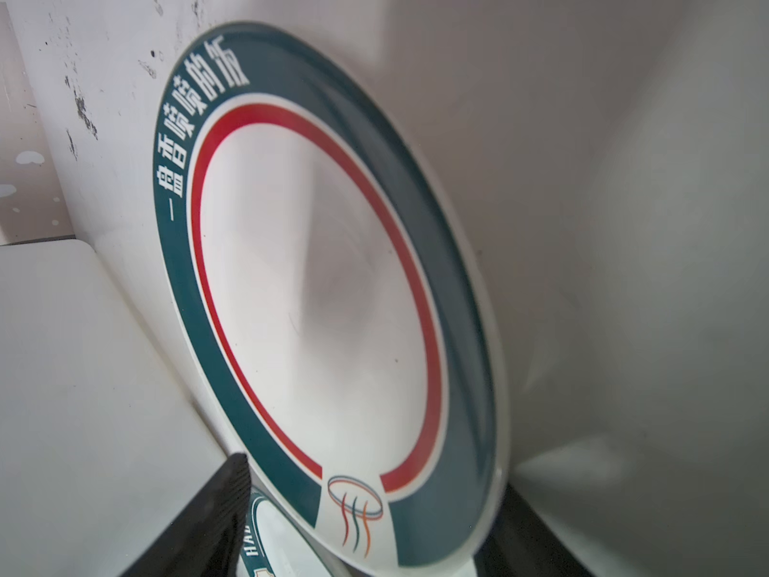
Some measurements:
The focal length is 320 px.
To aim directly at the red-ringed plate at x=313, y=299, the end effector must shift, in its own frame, up.
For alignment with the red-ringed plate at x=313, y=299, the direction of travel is left.
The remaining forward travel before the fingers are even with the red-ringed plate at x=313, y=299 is 0.036 meters.
